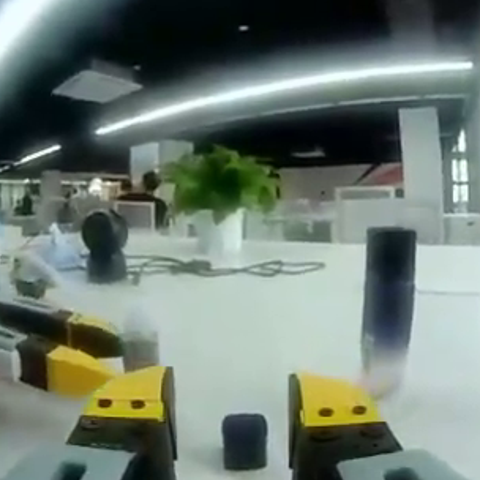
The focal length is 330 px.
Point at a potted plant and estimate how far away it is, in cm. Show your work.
Pixel: (220, 182)
Endpoints: (174, 214), (277, 184)
Span in the image = sqrt((277 - 174)^2 + (214 - 184)^2) = 107 px
True span: about 30.4 cm
Distance = focal length * true span / span in the image = 330 * 30.4 / 107 = 93.8 cm
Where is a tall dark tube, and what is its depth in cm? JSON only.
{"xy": [389, 297], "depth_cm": 20.1}
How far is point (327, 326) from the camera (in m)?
0.363
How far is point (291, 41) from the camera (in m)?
3.090
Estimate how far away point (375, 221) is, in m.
1.402
